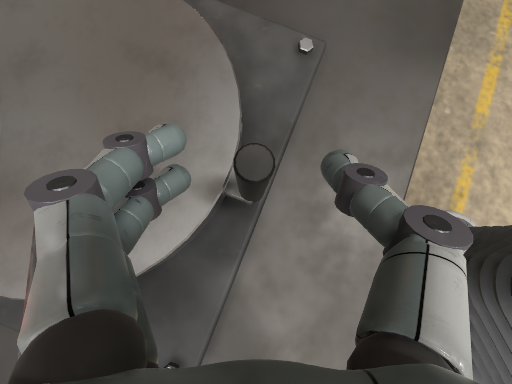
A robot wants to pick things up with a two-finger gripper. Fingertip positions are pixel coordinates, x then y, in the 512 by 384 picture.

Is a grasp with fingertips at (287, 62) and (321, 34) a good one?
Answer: Yes

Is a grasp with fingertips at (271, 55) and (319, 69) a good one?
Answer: No

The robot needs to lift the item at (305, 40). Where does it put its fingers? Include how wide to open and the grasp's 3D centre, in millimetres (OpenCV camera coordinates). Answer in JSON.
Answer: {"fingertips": [[287, 42], [322, 53]], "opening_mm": 38, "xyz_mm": [50, -146, 244]}

